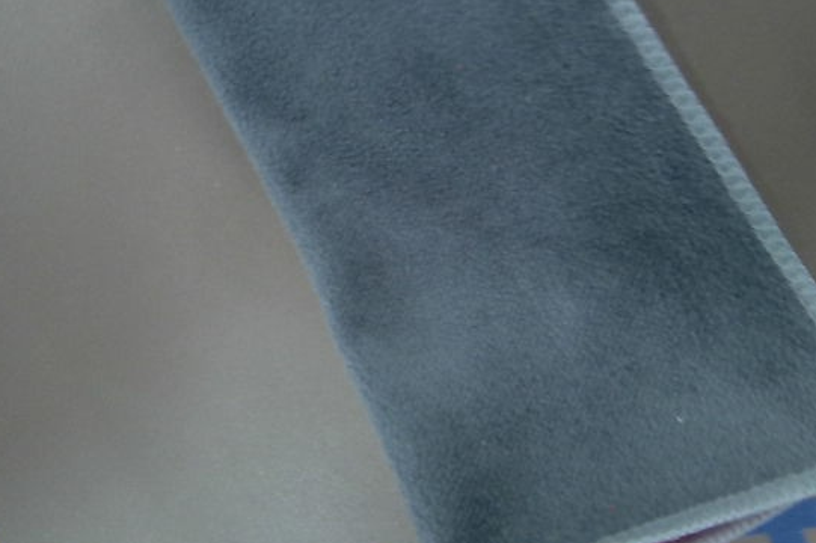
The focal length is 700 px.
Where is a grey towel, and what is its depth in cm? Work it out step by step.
Location: (602, 364)
Edge pixels: (311, 275), (695, 95)
Apparent size = sqrt((695 - 311)**2 + (275 - 95)**2) = 424 px
Real size ~ 13.8 cm
Distance = focal length * real size / apparent size = 700 * 13.8 / 424 = 22.8 cm
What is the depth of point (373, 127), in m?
0.225
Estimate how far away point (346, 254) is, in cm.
23.9
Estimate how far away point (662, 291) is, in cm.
20.0
